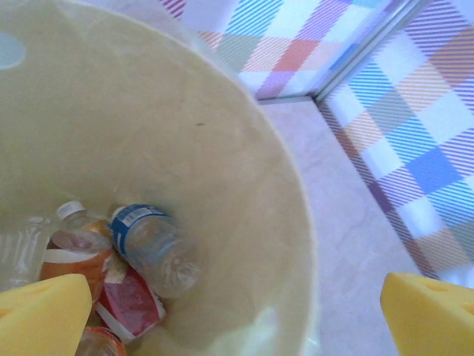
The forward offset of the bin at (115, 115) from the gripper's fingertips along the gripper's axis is 0.180m.
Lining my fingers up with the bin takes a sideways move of 0.101m left.
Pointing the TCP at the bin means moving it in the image up.
